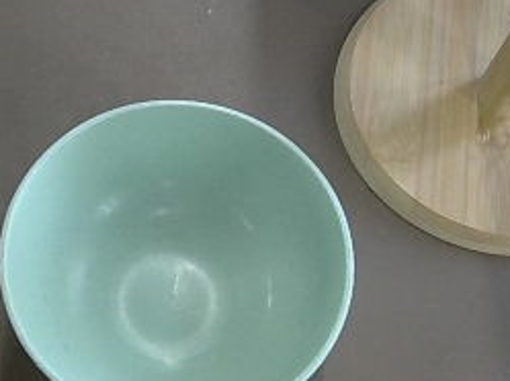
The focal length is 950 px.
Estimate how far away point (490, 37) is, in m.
0.447
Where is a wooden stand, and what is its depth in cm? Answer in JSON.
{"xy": [500, 103], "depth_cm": 41.8}
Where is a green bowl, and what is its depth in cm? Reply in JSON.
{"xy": [177, 259], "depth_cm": 40.5}
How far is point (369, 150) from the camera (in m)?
0.426
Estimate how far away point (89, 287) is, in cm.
39.6
